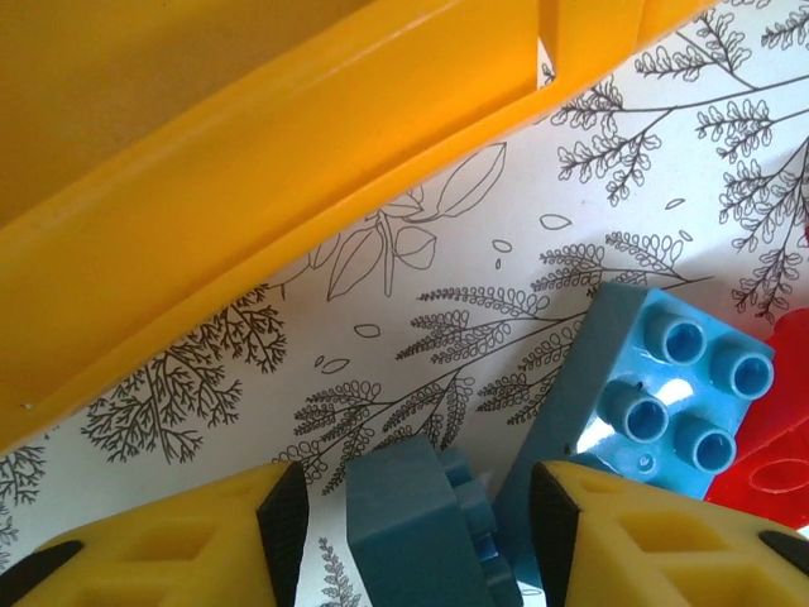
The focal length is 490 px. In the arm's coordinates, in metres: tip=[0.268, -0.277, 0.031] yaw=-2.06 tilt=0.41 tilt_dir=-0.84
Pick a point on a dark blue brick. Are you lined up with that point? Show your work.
Dark blue brick: at (405, 520)
Spot straight below the gripper: (418, 484)
Error right in the picture: about -0.004 m
Error up in the picture: about 0.001 m
Picture right, in the arm's axes = (cos(yaw), sin(yaw)) = (cos(-2.06), sin(-2.06)) = (-0.470, -0.883)
Picture up, in the arm's axes = (-sin(yaw), cos(yaw)) = (0.883, -0.470)
Move = error right * picture right + error up * picture up = -0.004 * (-0.470, -0.883) + 0.001 * (0.883, -0.470) = (0.003, 0.003) m
New position = tip + move = (0.268, -0.277) + (0.003, 0.003) = (0.271, -0.274) m
Length of the move = sqrt(0.003^2 + 0.003^2) = 0.004 m
Lined up (within 0.02 m)? 0.004 < 0.02, so yes
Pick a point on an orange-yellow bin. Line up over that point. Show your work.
Orange-yellow bin: at (253, 190)
Spot straight below the gripper: (418, 484)
Error right in the picture: about -0.025 m
Error up in the picture: about 0.051 m
Picture right, in the arm's axes = (cos(yaw), sin(yaw)) = (cos(-2.06), sin(-2.06)) = (-0.470, -0.883)
Picture up, in the arm's axes = (-sin(yaw), cos(yaw)) = (0.883, -0.470)
Move = error right * picture right + error up * picture up = -0.025 * (-0.470, -0.883) + 0.051 * (0.883, -0.470) = (0.057, -0.002) m
New position = tip + move = (0.268, -0.277) + (0.057, -0.002) = (0.325, -0.279) m
Length of the move = sqrt(0.057^2 + (-0.002)^2) = 0.057 m
Already lined up (within 0.02 m)? 0.057 >= 0.02, so no
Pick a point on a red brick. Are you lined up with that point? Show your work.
Red brick: at (772, 455)
Spot straight below the gripper: (418, 484)
Error right in the picture: about 0.076 m
Error up in the picture: about 0.001 m
Picture right, in the arm's axes = (cos(yaw), sin(yaw)) = (cos(-2.06), sin(-2.06)) = (-0.470, -0.883)
Picture up, in the arm's axes = (-sin(yaw), cos(yaw)) = (0.883, -0.470)
Move = error right * picture right + error up * picture up = 0.076 * (-0.470, -0.883) + 0.001 * (0.883, -0.470) = (-0.035, -0.068) m
New position = tip + move = (0.268, -0.277) + (-0.035, -0.068) = (0.233, -0.345) m
Length of the move = sqrt((-0.035)^2 + (-0.068)^2) = 0.076 m
Lined up (within 0.02 m)? 0.076 >= 0.02, so no
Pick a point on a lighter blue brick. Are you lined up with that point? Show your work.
Lighter blue brick: at (645, 380)
Spot straight below the gripper: (418, 484)
Error right in the picture: about 0.046 m
Error up in the picture: about 0.019 m
Picture right, in the arm's axes = (cos(yaw), sin(yaw)) = (cos(-2.06), sin(-2.06)) = (-0.470, -0.883)
Picture up, in the arm's axes = (-sin(yaw), cos(yaw)) = (0.883, -0.470)
Move = error right * picture right + error up * picture up = 0.046 * (-0.470, -0.883) + 0.019 * (0.883, -0.470) = (-0.005, -0.050) m
New position = tip + move = (0.268, -0.277) + (-0.005, -0.050) = (0.263, -0.327) m
Length of the move = sqrt((-0.005)^2 + (-0.050)^2) = 0.050 m
Lined up (within 0.02 m)? 0.050 >= 0.02, so no
